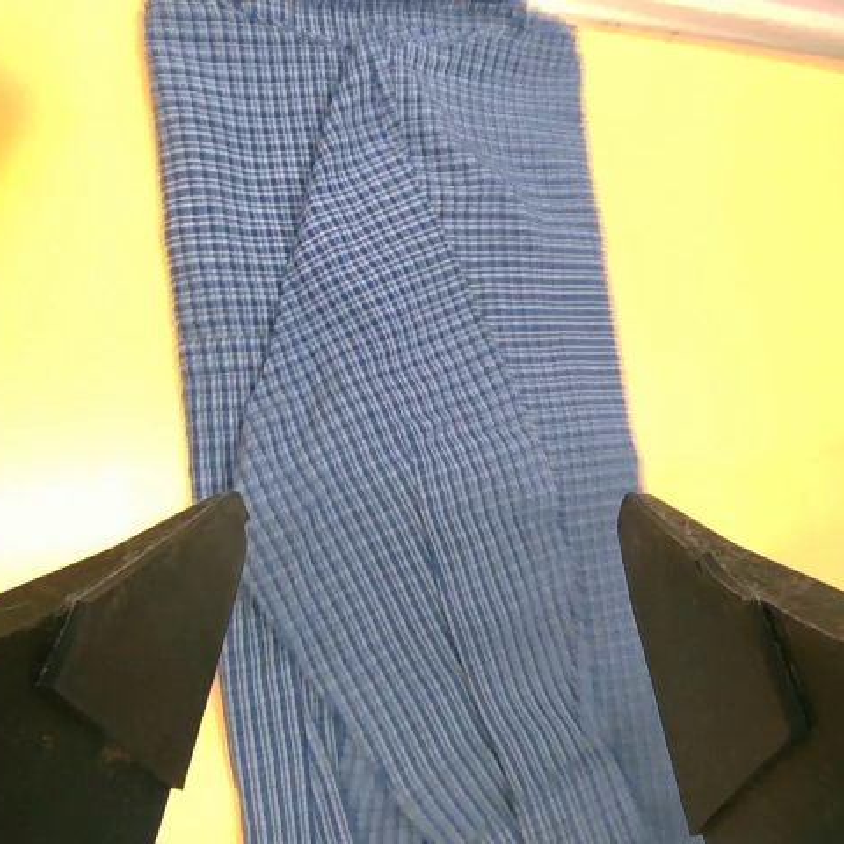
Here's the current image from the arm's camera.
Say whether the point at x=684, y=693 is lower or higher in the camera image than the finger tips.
lower
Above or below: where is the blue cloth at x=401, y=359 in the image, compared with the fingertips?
above
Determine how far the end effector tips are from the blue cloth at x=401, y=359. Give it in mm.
229 mm
